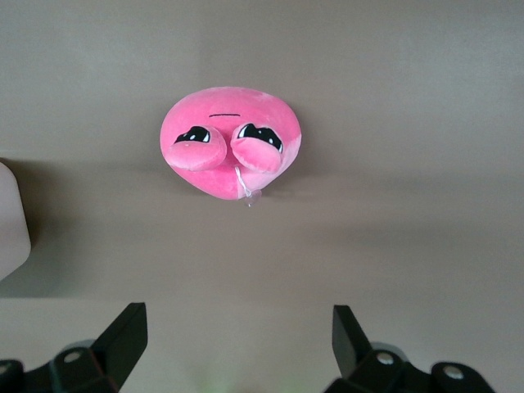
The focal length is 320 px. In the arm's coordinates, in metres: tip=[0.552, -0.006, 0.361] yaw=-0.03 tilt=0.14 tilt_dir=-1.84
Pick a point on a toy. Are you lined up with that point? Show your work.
Toy: pixel (230, 139)
Where the gripper would land: (262, 179)
Offset right in the picture ≈ -0.029 m
Offset up in the picture ≈ 0.075 m
Picture right, in the arm's axes = (cos(yaw), sin(yaw)) = (cos(-0.03), sin(-0.03)) = (1.000, -0.030)
Picture up, in the arm's axes = (-sin(yaw), cos(yaw)) = (0.030, 1.000)
Move = offset right × picture right + offset up × picture up = -0.029 × (1.000, -0.030) + 0.075 × (0.030, 1.000) = (-0.027, 0.076) m
Goal = tip + move = (0.552, -0.006) + (-0.027, 0.076) = (0.525, 0.070) m
Distance to move = √((-0.027)² + 0.076²) = 0.081 m
Lined up (within 0.02 m)? 0.081 ≥ 0.02, so no
